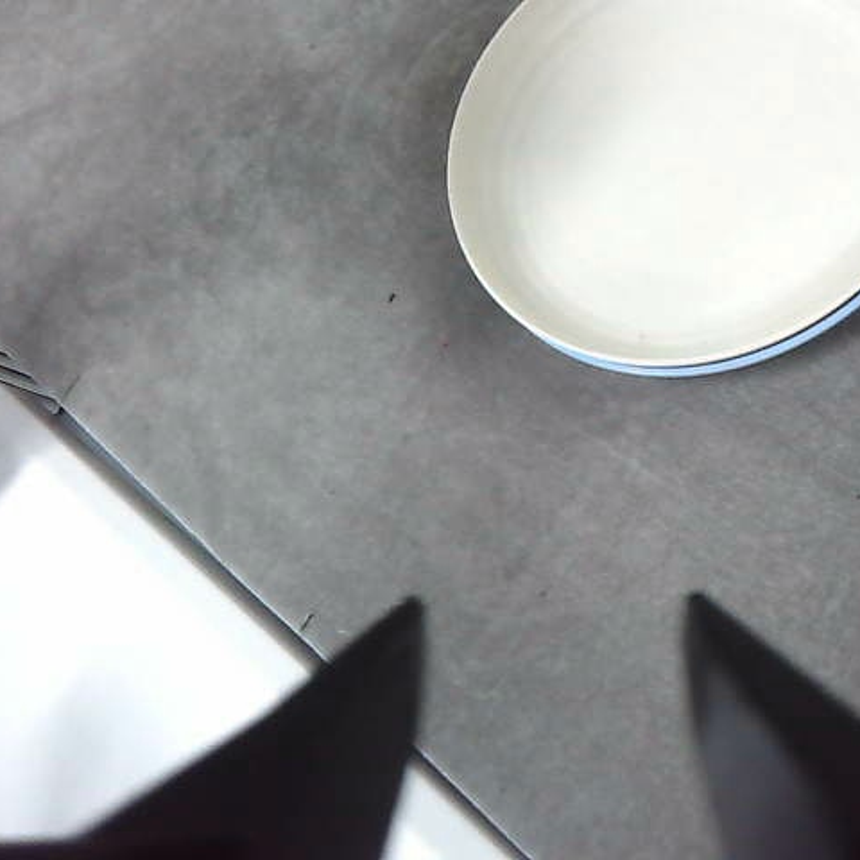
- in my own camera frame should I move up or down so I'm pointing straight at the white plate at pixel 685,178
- up
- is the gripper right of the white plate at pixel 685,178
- no
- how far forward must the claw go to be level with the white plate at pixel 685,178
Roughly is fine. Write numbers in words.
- twenty-six centimetres
